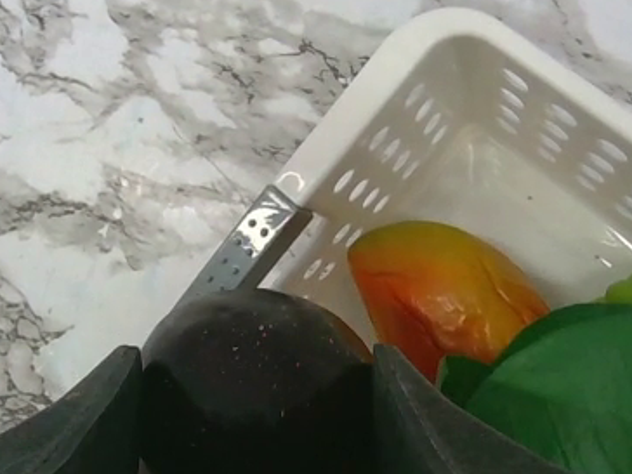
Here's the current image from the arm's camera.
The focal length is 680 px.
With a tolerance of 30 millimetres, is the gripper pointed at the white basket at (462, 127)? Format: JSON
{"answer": false}
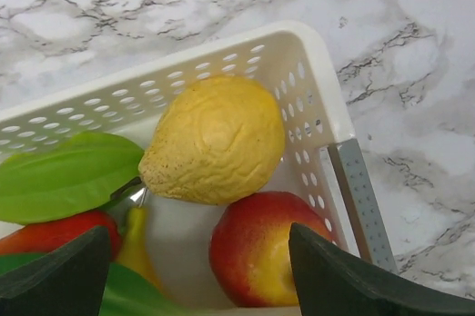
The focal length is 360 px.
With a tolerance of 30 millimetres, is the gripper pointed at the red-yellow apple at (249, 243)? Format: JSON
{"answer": false}
